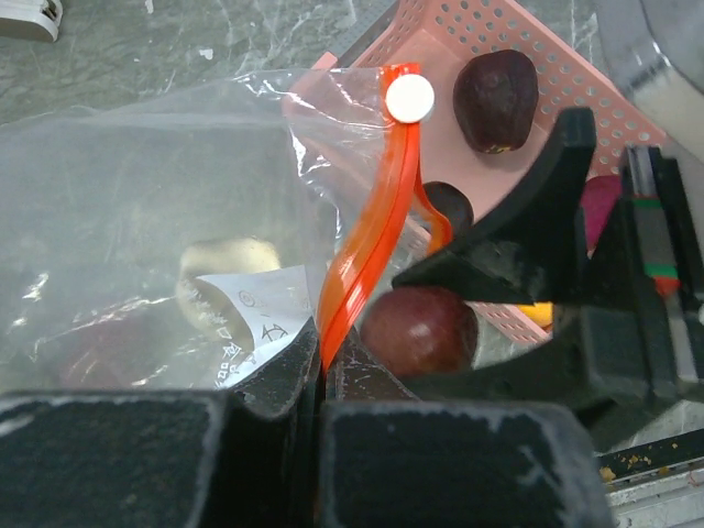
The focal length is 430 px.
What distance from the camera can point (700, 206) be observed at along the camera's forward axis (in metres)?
0.111

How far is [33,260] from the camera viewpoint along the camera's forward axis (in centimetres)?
35.2

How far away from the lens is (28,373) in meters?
0.333

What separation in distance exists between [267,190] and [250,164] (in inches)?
1.14

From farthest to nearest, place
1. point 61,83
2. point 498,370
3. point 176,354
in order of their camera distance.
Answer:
point 61,83 → point 176,354 → point 498,370

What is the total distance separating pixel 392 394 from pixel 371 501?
0.049m

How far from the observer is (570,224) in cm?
16.5

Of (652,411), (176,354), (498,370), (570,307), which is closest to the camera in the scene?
(652,411)

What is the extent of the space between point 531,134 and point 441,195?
0.149 m

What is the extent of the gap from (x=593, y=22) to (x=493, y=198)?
9.54 inches

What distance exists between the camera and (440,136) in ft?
1.356

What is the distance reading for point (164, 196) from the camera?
0.373 meters

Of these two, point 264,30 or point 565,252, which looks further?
point 264,30

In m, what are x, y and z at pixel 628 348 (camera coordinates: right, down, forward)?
(0.066, 0.019, 0.101)

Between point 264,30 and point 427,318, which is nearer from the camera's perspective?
point 427,318

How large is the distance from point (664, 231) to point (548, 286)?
3.33 inches

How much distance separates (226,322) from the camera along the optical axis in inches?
13.71

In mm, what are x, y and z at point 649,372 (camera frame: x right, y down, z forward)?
(68, 24, 97)

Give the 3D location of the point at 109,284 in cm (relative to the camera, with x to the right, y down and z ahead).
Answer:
(-19.9, 1.4, 35.2)

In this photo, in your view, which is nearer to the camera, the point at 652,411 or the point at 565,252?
the point at 652,411

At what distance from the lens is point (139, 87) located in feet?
1.268

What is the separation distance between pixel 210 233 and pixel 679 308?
13.25 inches

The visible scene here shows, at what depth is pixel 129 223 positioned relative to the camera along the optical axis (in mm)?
365
